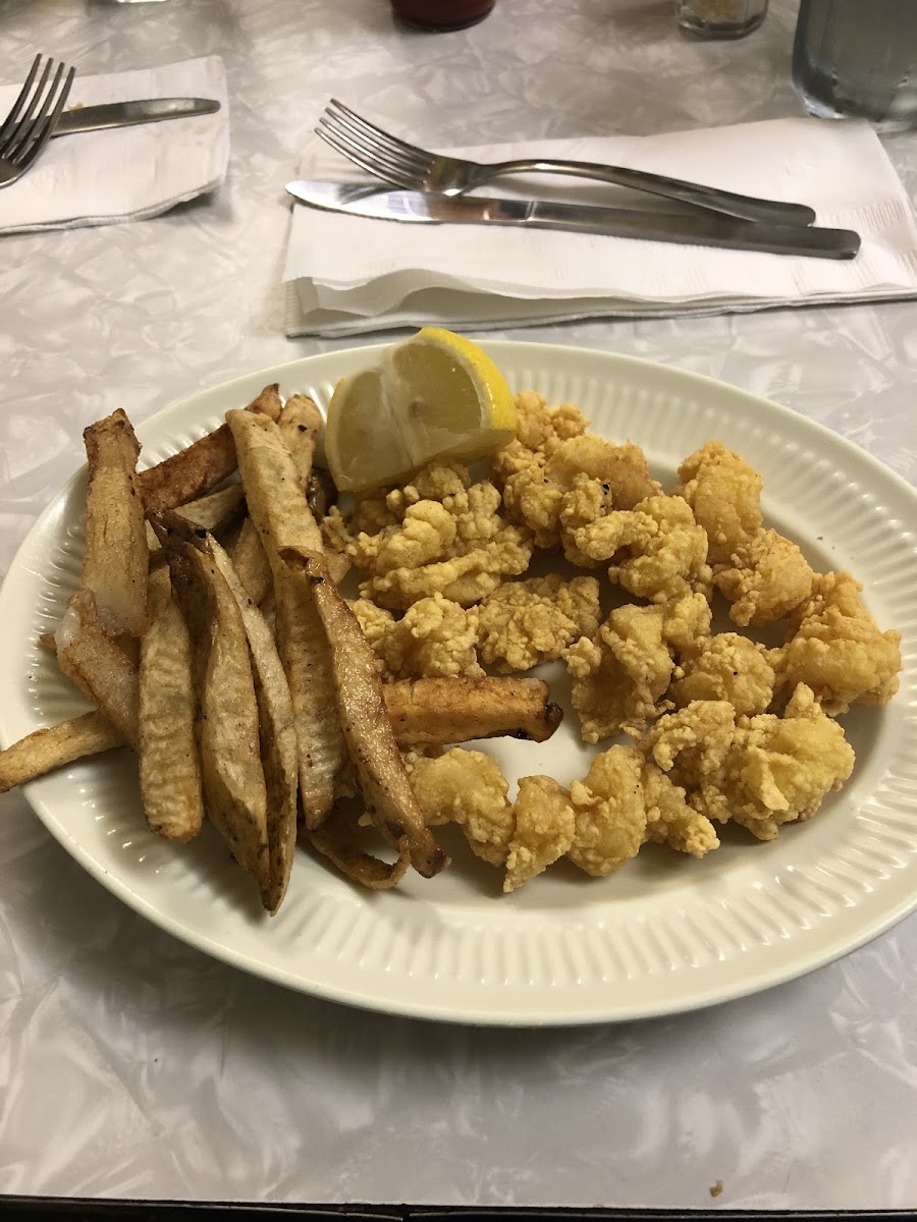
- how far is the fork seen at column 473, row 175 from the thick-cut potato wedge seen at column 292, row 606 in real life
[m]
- approx 0.243 metres
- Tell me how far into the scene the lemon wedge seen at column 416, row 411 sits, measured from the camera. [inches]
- 14.7 inches, roughly.
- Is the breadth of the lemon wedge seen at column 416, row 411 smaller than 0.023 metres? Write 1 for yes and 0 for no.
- 0
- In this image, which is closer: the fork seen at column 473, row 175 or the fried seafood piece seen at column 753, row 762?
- That would be the fried seafood piece.
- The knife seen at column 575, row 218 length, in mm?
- Maybe 209 millimetres.
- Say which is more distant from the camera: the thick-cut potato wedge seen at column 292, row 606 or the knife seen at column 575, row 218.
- Farther: the knife
